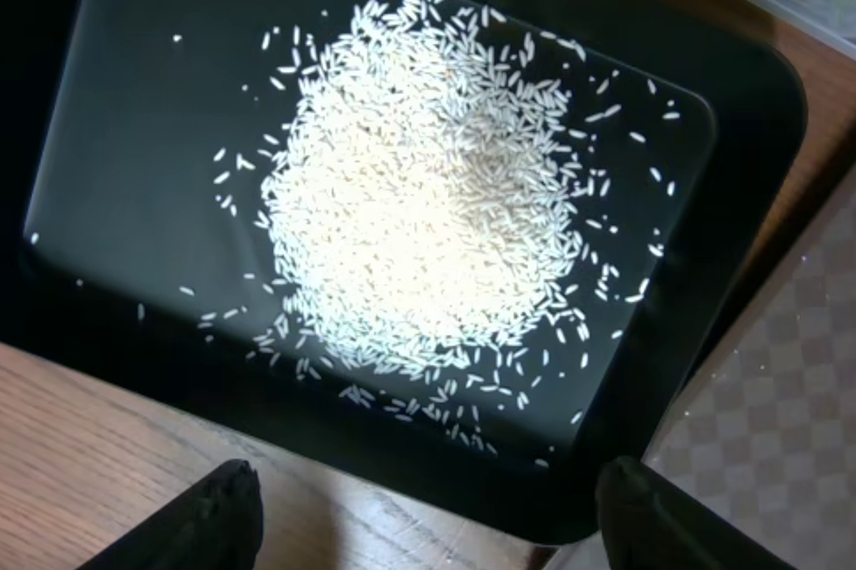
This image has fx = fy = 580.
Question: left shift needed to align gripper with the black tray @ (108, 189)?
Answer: yes

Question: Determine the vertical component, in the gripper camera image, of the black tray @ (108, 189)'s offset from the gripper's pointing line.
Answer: 0.6 centimeters up

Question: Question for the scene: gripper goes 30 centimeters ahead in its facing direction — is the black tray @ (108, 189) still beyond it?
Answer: no

